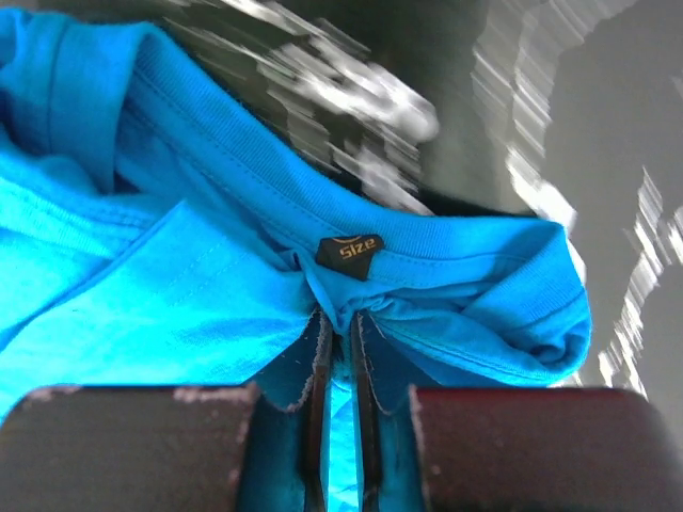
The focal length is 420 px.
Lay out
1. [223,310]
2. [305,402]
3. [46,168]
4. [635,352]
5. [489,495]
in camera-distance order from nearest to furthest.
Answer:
[489,495], [305,402], [46,168], [223,310], [635,352]

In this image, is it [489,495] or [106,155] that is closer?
[489,495]

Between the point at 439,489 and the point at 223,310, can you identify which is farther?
the point at 223,310

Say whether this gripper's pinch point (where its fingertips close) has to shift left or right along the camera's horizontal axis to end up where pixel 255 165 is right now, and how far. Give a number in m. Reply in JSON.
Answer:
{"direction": "left", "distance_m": 0.024}

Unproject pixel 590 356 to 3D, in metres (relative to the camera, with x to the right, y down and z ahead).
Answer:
(0.100, 0.039, 0.169)

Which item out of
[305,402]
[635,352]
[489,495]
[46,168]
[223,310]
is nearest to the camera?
[489,495]

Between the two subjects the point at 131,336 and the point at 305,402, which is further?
the point at 131,336

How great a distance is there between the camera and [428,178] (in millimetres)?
130

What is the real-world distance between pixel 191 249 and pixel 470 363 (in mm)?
95

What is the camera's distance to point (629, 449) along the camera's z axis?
31 millimetres

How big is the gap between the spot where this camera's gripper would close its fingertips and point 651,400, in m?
0.149

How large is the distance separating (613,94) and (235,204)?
11.4 centimetres

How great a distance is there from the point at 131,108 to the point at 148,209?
2.8 centimetres

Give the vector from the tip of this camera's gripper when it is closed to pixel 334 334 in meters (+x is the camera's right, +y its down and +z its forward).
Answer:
(-0.002, 0.004, -0.019)

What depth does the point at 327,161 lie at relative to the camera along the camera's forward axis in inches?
4.98

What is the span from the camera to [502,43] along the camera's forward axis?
11.2 centimetres

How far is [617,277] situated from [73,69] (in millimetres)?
182

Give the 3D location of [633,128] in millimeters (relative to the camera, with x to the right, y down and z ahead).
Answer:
(87, -40, 124)

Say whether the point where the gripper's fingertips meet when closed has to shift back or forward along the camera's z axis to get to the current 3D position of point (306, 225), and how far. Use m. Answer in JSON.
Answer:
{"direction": "back", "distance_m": 0.024}

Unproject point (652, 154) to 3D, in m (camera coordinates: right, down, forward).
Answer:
(0.096, -0.033, 0.129)

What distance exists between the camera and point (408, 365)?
0.091m

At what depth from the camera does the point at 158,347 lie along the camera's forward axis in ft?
0.427

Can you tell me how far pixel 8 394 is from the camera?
0.446 ft

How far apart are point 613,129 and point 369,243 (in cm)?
8.1

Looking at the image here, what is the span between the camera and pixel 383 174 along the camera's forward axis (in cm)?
12.9

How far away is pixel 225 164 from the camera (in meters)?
0.118
